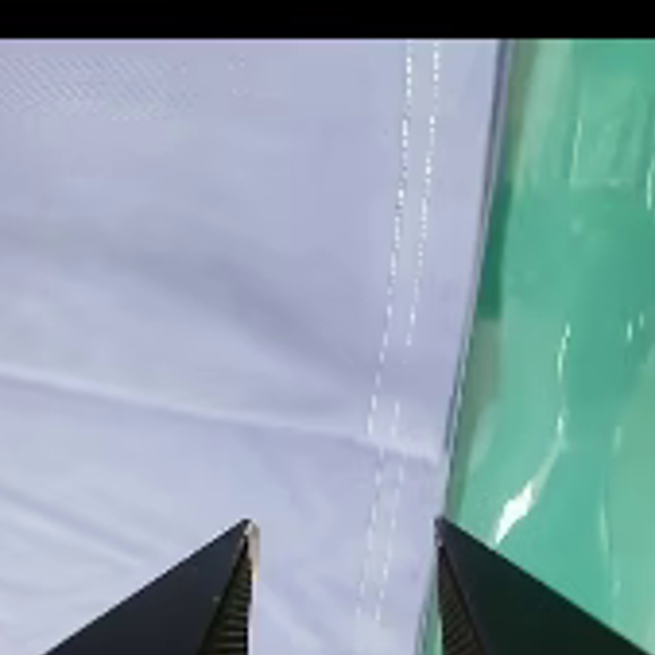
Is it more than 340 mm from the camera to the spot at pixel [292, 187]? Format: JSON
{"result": false}
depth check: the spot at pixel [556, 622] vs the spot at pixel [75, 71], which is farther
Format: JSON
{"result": "spot at pixel [75, 71]"}
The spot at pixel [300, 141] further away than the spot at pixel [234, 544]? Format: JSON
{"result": true}
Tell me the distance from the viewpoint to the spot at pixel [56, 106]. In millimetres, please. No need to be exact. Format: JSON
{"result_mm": 262}
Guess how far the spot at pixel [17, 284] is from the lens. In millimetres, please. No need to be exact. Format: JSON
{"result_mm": 283}
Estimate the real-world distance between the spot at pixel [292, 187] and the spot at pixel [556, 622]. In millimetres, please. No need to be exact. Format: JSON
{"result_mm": 159}
